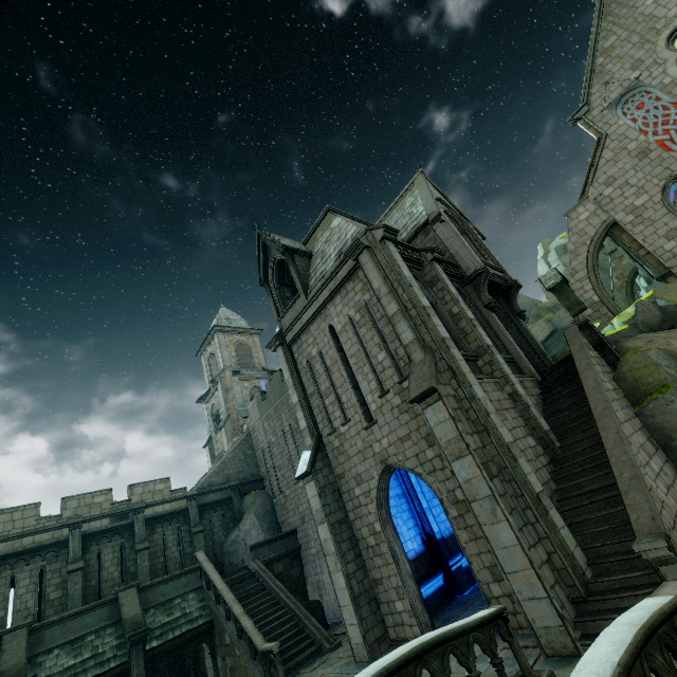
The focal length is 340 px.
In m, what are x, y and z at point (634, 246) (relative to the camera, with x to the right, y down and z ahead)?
(16.95, -5.25, 19.41)

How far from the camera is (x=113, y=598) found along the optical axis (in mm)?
14328

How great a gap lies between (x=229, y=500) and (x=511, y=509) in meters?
19.4

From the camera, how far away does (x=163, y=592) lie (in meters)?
15.5

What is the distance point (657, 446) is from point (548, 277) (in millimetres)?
14676

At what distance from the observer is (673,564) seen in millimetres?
6125

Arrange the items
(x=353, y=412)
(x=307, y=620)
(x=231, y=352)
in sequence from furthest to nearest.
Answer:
(x=231, y=352)
(x=307, y=620)
(x=353, y=412)

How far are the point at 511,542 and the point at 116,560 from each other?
64.2 feet

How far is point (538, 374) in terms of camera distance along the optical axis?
15.1 meters

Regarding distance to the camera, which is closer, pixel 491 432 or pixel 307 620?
pixel 491 432

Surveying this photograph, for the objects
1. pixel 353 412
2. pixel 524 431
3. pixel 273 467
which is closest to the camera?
pixel 524 431

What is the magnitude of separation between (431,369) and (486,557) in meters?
5.25

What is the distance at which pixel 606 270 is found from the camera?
36.1 m

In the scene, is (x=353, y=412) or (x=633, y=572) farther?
(x=353, y=412)

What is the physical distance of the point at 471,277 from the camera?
55.0 ft

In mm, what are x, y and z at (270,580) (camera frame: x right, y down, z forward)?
(-3389, 12005, 16812)

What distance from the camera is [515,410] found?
1153 cm

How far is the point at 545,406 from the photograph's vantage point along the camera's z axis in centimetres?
1320

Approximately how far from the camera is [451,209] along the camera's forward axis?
21.6m

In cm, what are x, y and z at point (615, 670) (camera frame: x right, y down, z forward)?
(230, 276, 282)

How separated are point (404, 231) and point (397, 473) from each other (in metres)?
13.7

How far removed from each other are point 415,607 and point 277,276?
51.2ft

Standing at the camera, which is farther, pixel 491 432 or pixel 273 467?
pixel 273 467
